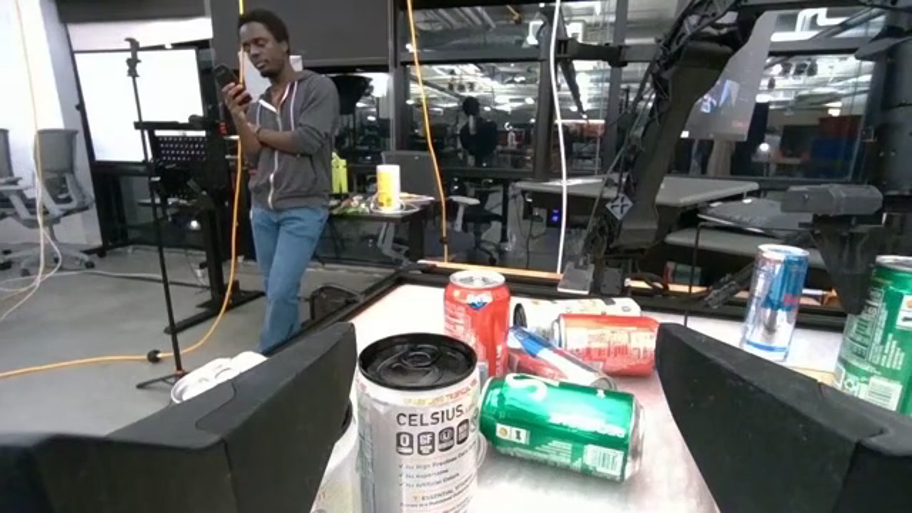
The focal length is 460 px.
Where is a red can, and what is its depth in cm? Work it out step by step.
Pixel: (476, 297)
Endpoints: (445, 324), (508, 324)
Apparent size = 508 - 445 = 63 px
True size ~ 6.0 cm
Distance from the camera = focal length * true size / apparent size = 460 * 6.0 / 63 = 43.8 cm
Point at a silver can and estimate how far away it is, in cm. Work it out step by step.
Pixel: (419, 386)
Endpoints: (359, 423), (476, 423)
Apparent size = 476 - 359 = 117 px
True size ~ 5.4 cm
Distance from the camera = focal length * true size / apparent size = 460 * 5.4 / 117 = 21.2 cm
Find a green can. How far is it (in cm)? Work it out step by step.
Pixel: (562, 425)
Endpoints: (555, 465), (569, 383)
Apparent size = sqrt((569 - 555)**2 + (465 - 383)**2) = 83 px
True size ~ 6.2 cm
Distance from the camera = focal length * true size / apparent size = 460 * 6.2 / 83 = 34.4 cm
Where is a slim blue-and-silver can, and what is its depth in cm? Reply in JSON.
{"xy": [780, 265], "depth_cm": 53.9}
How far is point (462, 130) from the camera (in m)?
3.557
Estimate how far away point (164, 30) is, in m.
3.646
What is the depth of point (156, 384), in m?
2.047
